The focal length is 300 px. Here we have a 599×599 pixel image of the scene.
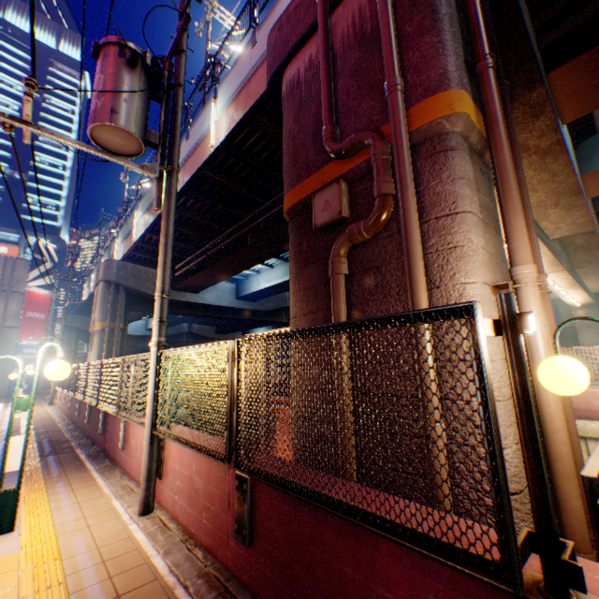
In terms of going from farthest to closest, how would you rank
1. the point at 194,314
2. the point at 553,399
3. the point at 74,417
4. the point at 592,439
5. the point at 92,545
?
the point at 194,314 → the point at 74,417 → the point at 592,439 → the point at 92,545 → the point at 553,399

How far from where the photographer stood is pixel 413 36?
153 inches

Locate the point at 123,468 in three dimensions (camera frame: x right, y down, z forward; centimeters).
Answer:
(-356, 341, 605)

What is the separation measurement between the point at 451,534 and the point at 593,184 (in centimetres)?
1370

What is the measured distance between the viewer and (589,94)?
6.77m

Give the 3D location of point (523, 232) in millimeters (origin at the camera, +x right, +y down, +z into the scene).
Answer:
(2356, -703, 3148)

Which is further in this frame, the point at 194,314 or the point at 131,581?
the point at 194,314

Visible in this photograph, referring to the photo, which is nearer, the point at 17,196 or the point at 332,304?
the point at 332,304

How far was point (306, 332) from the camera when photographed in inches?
90.4

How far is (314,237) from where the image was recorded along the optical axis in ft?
16.0

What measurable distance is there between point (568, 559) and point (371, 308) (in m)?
2.89

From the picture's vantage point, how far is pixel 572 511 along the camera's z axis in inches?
102

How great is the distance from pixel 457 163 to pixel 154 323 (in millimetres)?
4677

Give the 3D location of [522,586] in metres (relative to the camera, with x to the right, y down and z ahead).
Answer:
(0.89, 1.14, 1.19)

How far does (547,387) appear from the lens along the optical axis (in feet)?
7.09

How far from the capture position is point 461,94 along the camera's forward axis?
3.50 m

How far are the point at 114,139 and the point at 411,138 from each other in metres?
4.57

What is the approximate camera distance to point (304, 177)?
5168mm

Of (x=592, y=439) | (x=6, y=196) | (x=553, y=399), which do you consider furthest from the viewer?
(x=6, y=196)

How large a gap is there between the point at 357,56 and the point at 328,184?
1.95m

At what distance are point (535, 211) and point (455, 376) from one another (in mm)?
10580

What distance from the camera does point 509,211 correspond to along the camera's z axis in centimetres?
323

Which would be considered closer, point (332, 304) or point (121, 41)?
point (332, 304)
